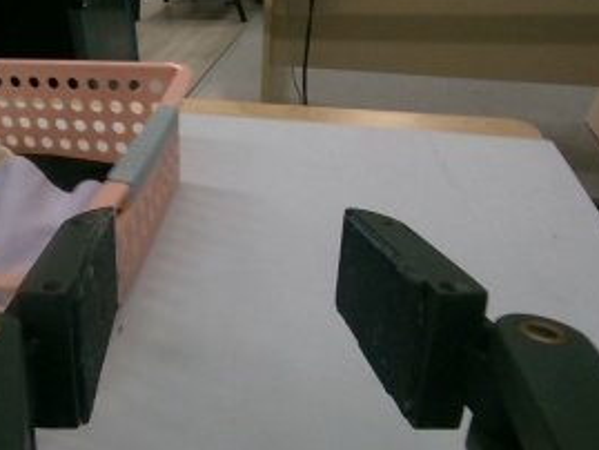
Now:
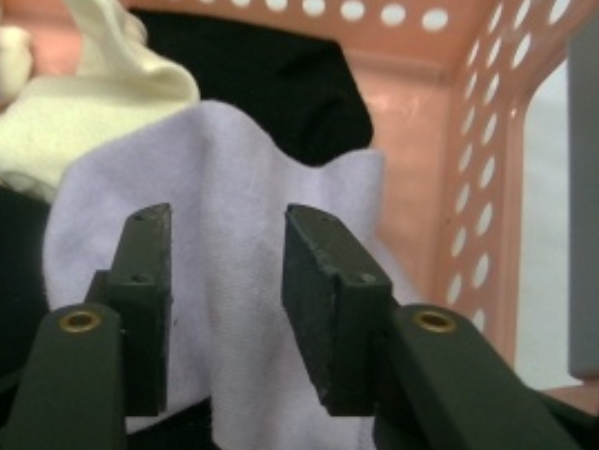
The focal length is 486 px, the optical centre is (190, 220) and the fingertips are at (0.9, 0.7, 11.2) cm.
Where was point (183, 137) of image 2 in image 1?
[1, 173]
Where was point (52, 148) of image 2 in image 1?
out of view
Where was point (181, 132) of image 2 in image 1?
[0, 171]
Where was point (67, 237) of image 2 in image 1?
out of view
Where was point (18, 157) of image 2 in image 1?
out of view
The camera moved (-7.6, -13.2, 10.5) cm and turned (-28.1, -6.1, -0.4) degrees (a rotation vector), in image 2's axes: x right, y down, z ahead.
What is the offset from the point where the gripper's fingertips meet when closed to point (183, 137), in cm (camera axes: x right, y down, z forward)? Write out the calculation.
In image 1: (1, 173)
Lens distortion: small
Without the rotation = (1, 173) rotated by (28.1, 6.1, 0.4) degrees = (31, -97)
Disparity in y = -97 - 137 = -234 px
Pixels from centre = -97 - 220 = -317 px
Depth = (focal length * move down - pixels from centre * move ahead) / disparity = (486 * (-13.2) - (-317) * 10.5) / (-234) = (-6415.2 - (-3328.5)) / (-234) = -3086.7 / (-234) = 13.2 cm
Right of the camera = (x - centre x) * depth / focal length = (183 - 190) * 13.2 / 486 = -0.2 cm
Down from the camera = (y - centre y) * depth / focal length = (137 - 220) * 13.2 / 486 = -2.3 cm
From the fingertips = (right, down, depth) - fingertips = (-0.2, -2.3, 13.2) - (0.9, 0.7, 11.2) = (-1.1, -3.0, 2.0) cm
Between the fingers? no
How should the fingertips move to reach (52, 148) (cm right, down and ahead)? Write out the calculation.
In image 1: out of view, so can't triangulate
Estimated depth ~ 15.6 cm
Right of the camera = (x - centre x) * depth / focal length = (52 - 190) * 15.6 / 486 = -4.4 cm
Down from the camera = (y - centre y) * depth / focal length = (148 - 220) * 15.6 / 486 = -2.3 cm
From the fingertips = (right, down, depth) - fingertips = (-4.4, -2.3, 15.6) - (0.9, 0.7, 11.2) = (-5.3, -3.0, 4.4) cm
Between the fingers? no
